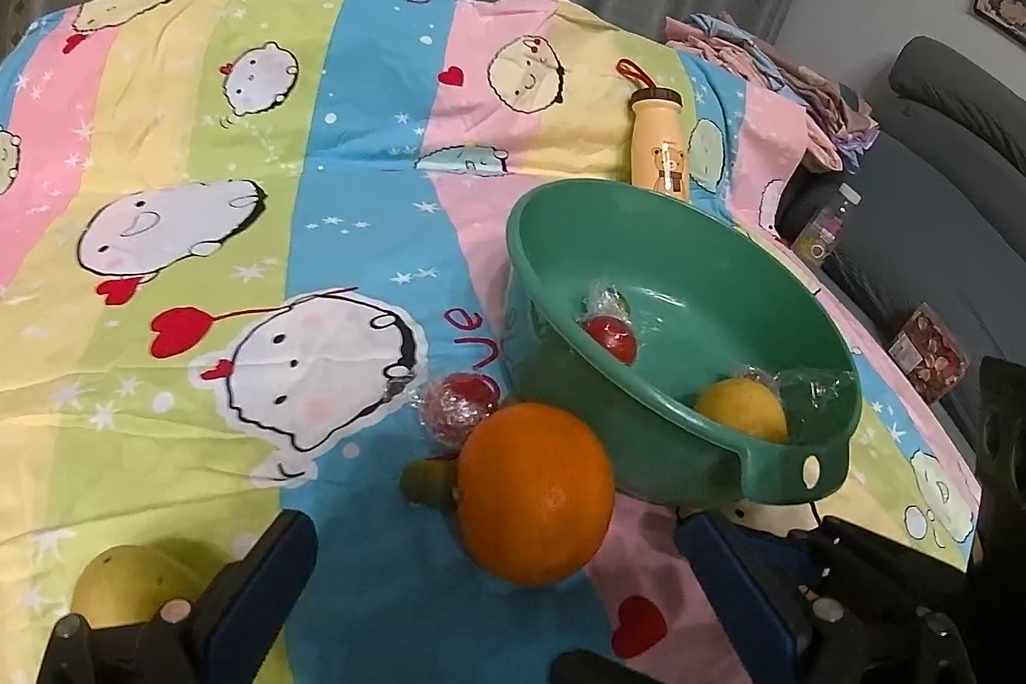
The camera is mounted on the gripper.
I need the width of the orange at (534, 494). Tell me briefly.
Somewhere near 5.3 cm.

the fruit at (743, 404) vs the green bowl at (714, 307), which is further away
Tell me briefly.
My answer is the green bowl.

